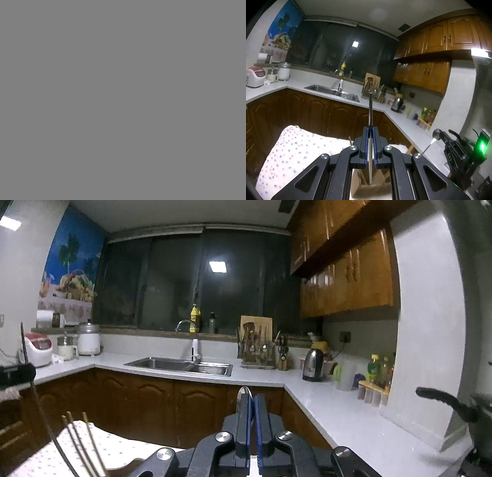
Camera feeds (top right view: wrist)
[request] 40 cm: is the shiny metal spoon at (436, 133) farther than that from the camera? (Y/N)
[reply] N
[request] So how far away from us is the brown wooden utensil holder at (369, 187) in this picture? Tell me briefly.
[reply] Close to 19.1 cm.
[request] how far away is the spot at (405, 38) from the camera in this shot
Tell me briefly.
[reply] About 142.4 cm from the camera.
